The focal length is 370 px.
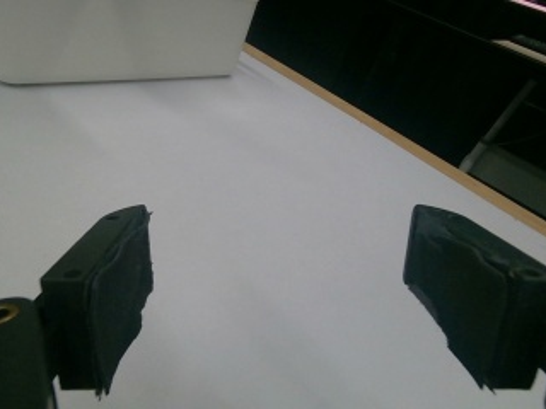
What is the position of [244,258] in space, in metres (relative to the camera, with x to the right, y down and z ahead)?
(-0.018, 0.034, 0.231)

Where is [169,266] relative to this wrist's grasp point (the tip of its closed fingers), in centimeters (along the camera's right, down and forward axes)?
(-5.9, 2.9, 9.4)

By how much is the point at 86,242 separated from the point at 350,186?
0.953 ft

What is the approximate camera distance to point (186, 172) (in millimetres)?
280

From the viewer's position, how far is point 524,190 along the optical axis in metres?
1.601

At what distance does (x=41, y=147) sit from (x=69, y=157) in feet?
0.067

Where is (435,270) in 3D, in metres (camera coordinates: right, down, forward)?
(0.038, 0.015, 0.090)

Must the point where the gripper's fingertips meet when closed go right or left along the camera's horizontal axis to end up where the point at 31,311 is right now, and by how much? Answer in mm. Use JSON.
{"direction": "left", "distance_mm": 41}

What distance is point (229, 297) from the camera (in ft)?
0.673

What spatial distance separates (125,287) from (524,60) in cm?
118.9

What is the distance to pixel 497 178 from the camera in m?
1.649

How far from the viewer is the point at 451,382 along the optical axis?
209mm

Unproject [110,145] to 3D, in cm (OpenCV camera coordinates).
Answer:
(-12.5, -4.5, 27.6)

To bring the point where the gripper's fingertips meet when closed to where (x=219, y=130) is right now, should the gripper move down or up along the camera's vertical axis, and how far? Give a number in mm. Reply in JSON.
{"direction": "up", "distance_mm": 77}

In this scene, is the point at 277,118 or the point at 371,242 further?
the point at 277,118

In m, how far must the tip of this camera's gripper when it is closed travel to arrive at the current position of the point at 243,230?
0.140

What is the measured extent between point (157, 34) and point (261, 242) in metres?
0.238

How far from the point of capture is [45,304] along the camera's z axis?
0.205ft

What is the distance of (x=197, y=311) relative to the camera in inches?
7.53

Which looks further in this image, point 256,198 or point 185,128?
point 185,128

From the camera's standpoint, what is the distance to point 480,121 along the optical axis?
1.733 meters

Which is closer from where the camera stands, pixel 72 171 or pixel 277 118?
pixel 72 171

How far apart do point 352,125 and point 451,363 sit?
30.6cm

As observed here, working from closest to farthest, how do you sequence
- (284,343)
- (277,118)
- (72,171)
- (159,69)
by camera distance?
(284,343)
(72,171)
(159,69)
(277,118)

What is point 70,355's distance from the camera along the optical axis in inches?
2.54

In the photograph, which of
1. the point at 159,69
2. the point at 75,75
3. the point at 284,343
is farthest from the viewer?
the point at 159,69

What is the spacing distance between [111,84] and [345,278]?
28.5 centimetres
